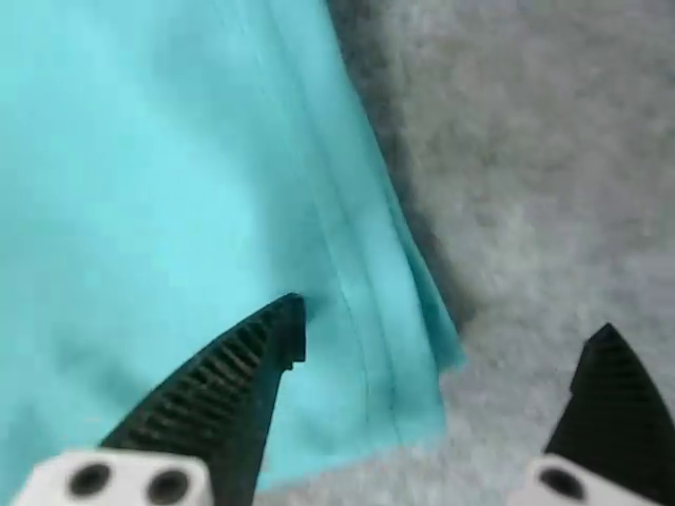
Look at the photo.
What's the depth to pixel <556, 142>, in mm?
Depth: 115 mm.
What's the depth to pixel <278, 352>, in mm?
Depth: 115 mm.
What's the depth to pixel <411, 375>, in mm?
Depth: 135 mm.
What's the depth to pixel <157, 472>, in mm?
Depth: 73 mm.
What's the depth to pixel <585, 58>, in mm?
Depth: 107 mm.
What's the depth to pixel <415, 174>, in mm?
Depth: 123 mm.
